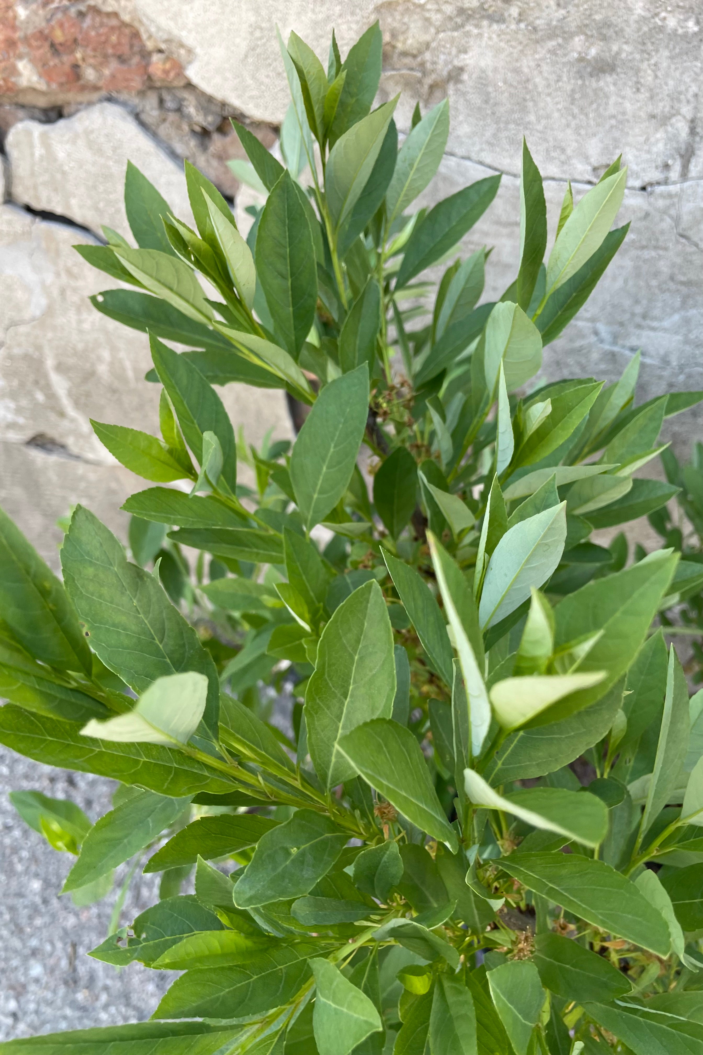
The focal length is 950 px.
Q: Is the green leaf at x=131, y=613 nearer to the camera than the pale green new leaf at x=462, y=639, or the other way round?
A) the green leaf
B) the pale green new leaf
A: B) the pale green new leaf
Q: Is the ovate leaf at x=349, y=679 nearer to the camera than the spot at x=312, y=117, or the other way round?
A) the ovate leaf at x=349, y=679
B) the spot at x=312, y=117
A: A) the ovate leaf at x=349, y=679
Q: Is the spot at x=144, y=456 nearer to the camera than the spot at x=152, y=759, or the other way round?
A) the spot at x=152, y=759
B) the spot at x=144, y=456
A: A) the spot at x=152, y=759
Q: Estimate, in the real 3D scene, the distance from the green leaf at x=131, y=613 to the ovate leaf at x=349, y=679.
A) 23.1 cm
B) 39.2 cm
C) 8.0 cm
D) 13.6 cm
A: C) 8.0 cm
Q: Find the distance between the spot at x=517, y=759 and the camera.
A) 57.9 cm
B) 195.7 cm
C) 31.5 cm
D) 106.5 cm
A: C) 31.5 cm
